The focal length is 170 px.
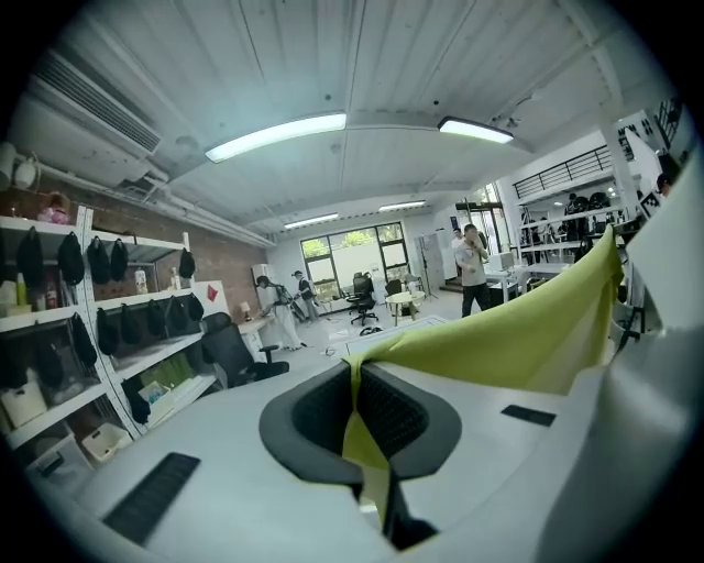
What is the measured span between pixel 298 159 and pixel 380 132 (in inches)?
59.71

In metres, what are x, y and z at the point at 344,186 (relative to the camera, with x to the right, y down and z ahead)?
(-0.257, -2.381, 4.111)

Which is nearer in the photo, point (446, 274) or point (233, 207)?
point (233, 207)

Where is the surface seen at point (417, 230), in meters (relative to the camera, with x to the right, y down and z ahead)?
(2.751, -2.068, 7.047)

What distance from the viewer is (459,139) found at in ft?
8.328

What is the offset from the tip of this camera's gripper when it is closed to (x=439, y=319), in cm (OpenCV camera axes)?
(81.4, 35.6, 141.1)

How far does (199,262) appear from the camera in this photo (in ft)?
9.312

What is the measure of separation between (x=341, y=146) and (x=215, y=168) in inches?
87.57

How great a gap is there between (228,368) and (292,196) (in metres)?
3.974

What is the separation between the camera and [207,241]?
10.473 ft

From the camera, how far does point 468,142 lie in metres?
2.623

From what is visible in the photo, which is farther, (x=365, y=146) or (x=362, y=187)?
(x=362, y=187)

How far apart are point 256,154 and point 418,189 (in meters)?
4.430

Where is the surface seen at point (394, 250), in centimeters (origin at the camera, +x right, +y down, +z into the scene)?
(166.8, -114.9, 697.4)

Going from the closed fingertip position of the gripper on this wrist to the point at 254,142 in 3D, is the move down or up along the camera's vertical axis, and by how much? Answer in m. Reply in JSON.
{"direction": "up", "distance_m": 1.556}

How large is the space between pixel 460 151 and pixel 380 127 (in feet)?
8.274

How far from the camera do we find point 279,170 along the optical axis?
2818 mm

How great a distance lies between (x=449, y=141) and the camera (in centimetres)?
262.9

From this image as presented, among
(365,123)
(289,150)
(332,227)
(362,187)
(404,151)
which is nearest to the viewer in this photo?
(365,123)

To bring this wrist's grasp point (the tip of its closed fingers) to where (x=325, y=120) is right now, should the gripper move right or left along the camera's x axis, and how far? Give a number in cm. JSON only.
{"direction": "left", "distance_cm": 32.5}

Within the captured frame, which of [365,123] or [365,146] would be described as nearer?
[365,123]

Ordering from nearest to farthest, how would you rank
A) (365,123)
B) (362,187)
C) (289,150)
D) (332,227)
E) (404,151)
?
(365,123) → (289,150) → (404,151) → (362,187) → (332,227)

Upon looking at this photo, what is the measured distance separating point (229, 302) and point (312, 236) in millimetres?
4044

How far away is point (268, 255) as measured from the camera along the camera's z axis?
6.560 metres

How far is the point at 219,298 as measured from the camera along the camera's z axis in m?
2.244

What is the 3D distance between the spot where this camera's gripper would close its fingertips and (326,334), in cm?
506.7

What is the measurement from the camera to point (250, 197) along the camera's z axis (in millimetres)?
3393
